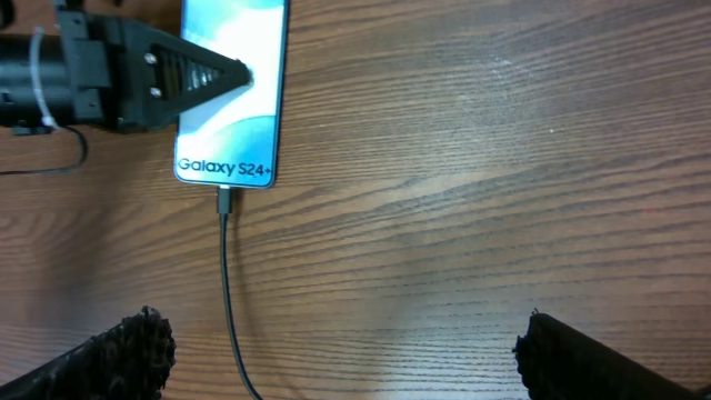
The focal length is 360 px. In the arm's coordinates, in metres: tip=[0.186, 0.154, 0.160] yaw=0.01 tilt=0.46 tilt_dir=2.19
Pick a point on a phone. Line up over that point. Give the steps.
Phone: pixel (228, 128)
Going straight down, the gripper lands at: (419, 234)
Gap right in the image ≈ -0.150 m
Gap up in the image ≈ 0.080 m
Image right, in the arm's axes = (cos(yaw), sin(yaw)) = (cos(0.01), sin(0.01)) = (1.000, 0.010)
Image up, in the arm's axes = (-sin(yaw), cos(yaw)) = (-0.010, 1.000)
Move = gap right × image right + gap up × image up = -0.150 × (1.000, 0.010) + 0.080 × (-0.010, 1.000) = (-0.151, 0.079) m
Goal = tip + move = (0.186, 0.154) + (-0.151, 0.079) = (0.035, 0.233) m
Length of the move = √((-0.151)² + 0.079²) = 0.170 m
Lined up already (within 0.02 m)? 0.170 ≥ 0.02, so no
